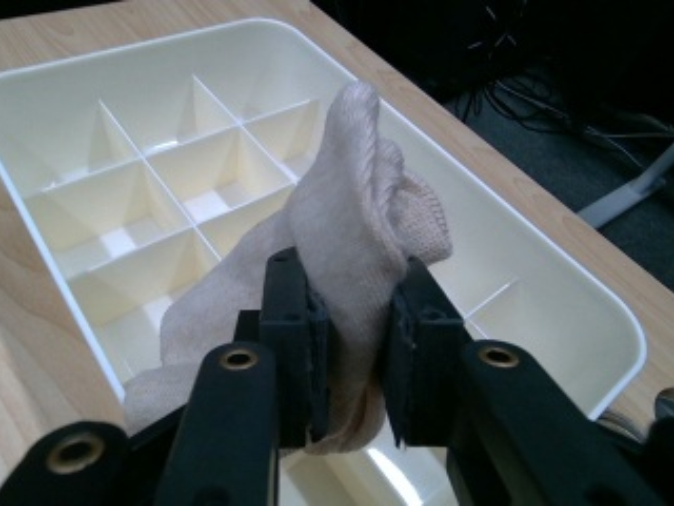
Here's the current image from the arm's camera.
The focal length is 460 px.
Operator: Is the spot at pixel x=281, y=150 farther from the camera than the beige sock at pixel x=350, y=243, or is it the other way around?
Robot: the spot at pixel x=281, y=150
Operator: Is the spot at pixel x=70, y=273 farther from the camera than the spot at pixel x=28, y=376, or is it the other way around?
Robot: the spot at pixel x=70, y=273
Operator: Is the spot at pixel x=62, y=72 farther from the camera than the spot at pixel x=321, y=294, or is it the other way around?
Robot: the spot at pixel x=62, y=72
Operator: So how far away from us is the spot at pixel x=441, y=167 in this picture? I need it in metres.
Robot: 0.254 metres
